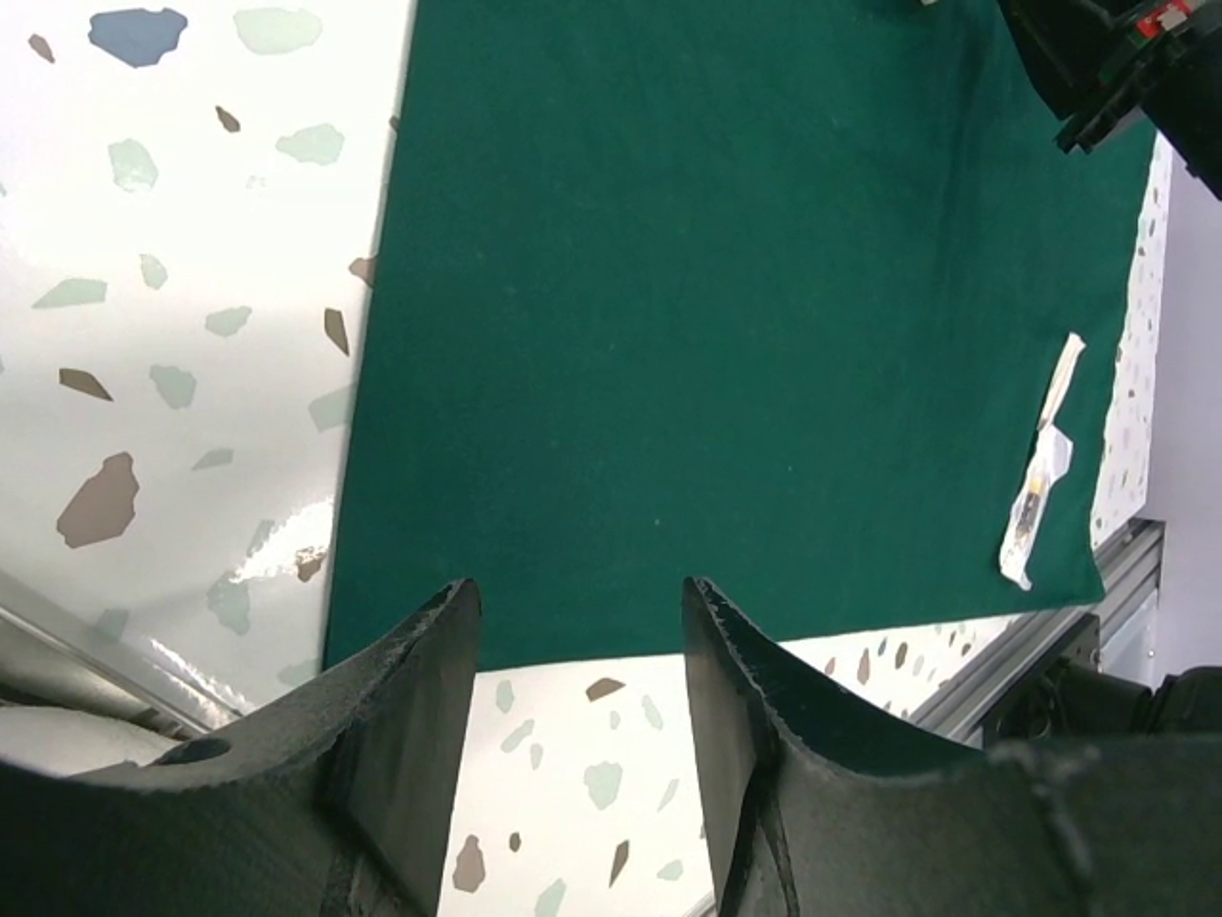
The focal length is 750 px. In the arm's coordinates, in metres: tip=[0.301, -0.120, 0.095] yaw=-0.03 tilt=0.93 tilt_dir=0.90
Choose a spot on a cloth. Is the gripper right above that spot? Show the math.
Cloth: pixel (739, 276)
Spot straight below the gripper: (403, 516)
Error right in the picture ≈ 0.141 m
Error up in the picture ≈ 0.078 m
Picture right, in the arm's axes = (cos(yaw), sin(yaw)) = (cos(-0.03), sin(-0.03)) = (1.000, -0.030)
Picture up, in the arm's axes = (-sin(yaw), cos(yaw)) = (0.030, 1.000)
Move = error right × picture right + error up × picture up = 0.141 × (1.000, -0.030) + 0.078 × (0.030, 1.000) = (0.143, 0.074) m
Target = tip + move = (0.301, -0.120) + (0.143, 0.074) = (0.444, -0.046) m
Distance to move = √(0.143² + 0.074²) = 0.161 m
Lined up (within 0.02 m)? 0.161 ≥ 0.02, so no
